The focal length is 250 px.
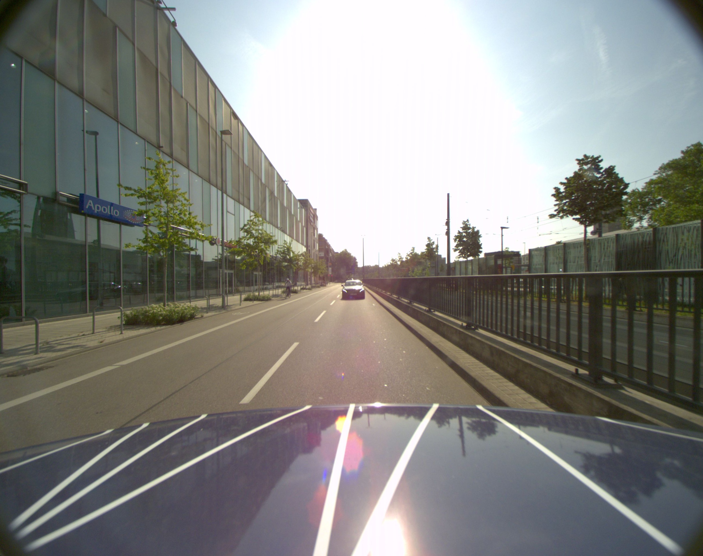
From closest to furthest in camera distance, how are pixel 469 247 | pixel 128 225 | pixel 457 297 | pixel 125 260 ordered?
pixel 457 297 → pixel 128 225 → pixel 469 247 → pixel 125 260

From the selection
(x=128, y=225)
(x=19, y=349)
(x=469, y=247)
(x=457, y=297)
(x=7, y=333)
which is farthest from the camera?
(x=469, y=247)

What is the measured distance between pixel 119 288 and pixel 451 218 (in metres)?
25.7

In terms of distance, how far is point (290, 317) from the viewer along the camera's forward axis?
11.0m

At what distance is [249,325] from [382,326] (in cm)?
502

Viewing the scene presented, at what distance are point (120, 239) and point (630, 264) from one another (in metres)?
21.9

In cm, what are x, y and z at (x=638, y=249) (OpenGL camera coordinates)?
(1049, 113, -908)

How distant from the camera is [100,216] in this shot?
1061 cm

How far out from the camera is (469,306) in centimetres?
458

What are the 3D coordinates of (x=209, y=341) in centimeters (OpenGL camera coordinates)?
(-415, -176, -713)

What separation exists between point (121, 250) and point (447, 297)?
11820 millimetres

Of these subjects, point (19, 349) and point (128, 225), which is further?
point (128, 225)

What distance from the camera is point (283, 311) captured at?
1331cm

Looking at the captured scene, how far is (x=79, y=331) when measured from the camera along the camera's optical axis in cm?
840

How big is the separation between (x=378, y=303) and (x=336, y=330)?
7.86 metres

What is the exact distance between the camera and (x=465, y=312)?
189 inches

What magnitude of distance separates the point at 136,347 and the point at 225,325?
330 centimetres

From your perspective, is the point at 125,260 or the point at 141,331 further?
the point at 125,260

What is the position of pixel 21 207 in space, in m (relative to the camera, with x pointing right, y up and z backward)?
(-11.22, 2.46, -8.35)

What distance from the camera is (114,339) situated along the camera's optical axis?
300 inches

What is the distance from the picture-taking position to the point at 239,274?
89.5ft

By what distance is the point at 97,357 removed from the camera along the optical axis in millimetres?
6022

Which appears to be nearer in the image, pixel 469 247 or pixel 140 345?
pixel 140 345
